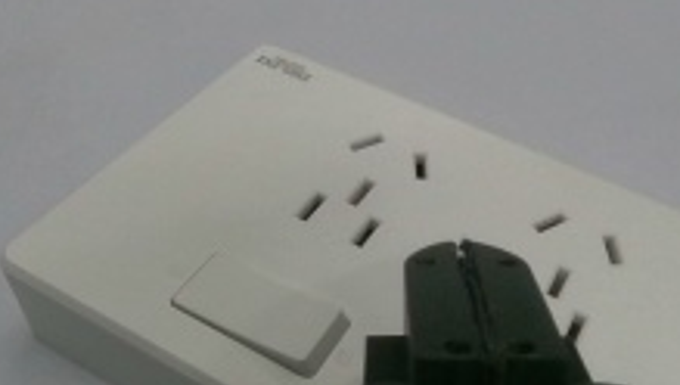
the surface at (209, 131)–the rocker switch at (259, 312) distance:
52 millimetres.
extra camera distance the surface at (290, 312) compared to the surface at (448, 268):
23 millimetres.
the rocker switch at (259, 312) depth:
118 millimetres.
Distance (the surface at (163, 280), the surface at (448, 268)):
56 millimetres.
the surface at (290, 312) to the surface at (520, 159) straight line:
66 millimetres.
range to the surface at (520, 159):
152 millimetres.
the surface at (203, 355) ↔ the surface at (563, 141) distance:
128 millimetres.
depth reading for the surface at (203, 355):
114 millimetres.
